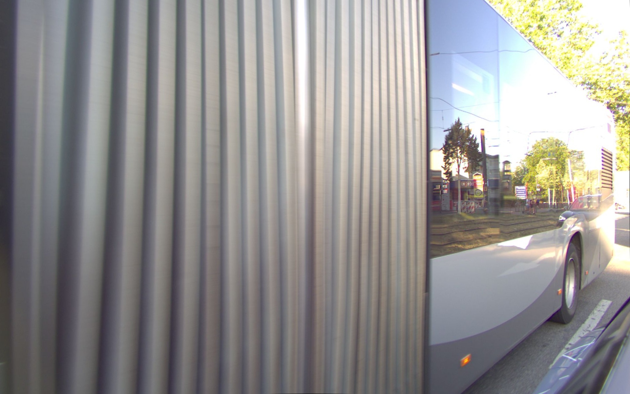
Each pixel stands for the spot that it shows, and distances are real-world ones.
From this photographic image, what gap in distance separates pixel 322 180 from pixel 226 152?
45 centimetres

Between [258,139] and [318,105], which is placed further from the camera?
[318,105]

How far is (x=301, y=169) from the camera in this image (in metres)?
1.30

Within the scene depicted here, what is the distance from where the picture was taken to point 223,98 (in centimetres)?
106

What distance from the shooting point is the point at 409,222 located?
3.75 m

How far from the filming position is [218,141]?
1030mm

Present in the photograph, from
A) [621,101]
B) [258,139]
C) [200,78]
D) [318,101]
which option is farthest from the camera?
[621,101]

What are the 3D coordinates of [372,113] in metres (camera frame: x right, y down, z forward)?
(0.29, -0.35, 1.50)

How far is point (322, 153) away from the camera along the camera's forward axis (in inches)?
51.3

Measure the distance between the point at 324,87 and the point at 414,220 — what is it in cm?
220

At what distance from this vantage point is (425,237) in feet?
15.9

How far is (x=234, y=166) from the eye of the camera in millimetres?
1077

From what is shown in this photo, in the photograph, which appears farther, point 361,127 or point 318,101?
point 361,127

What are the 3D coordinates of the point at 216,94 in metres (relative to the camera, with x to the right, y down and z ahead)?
(-0.30, -0.30, 1.02)

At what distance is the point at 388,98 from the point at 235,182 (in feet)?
3.09

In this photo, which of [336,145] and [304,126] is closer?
[304,126]

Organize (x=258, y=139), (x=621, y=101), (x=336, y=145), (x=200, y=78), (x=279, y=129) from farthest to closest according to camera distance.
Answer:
(x=621, y=101) → (x=336, y=145) → (x=279, y=129) → (x=258, y=139) → (x=200, y=78)

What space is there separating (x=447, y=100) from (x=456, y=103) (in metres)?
0.07

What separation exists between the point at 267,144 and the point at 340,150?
0.38 m

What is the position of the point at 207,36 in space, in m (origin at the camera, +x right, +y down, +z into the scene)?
(-0.32, -0.47, 1.02)

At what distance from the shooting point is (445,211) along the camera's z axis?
8.95 feet

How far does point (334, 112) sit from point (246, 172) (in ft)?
1.61

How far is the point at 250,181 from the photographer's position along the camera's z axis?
110 centimetres
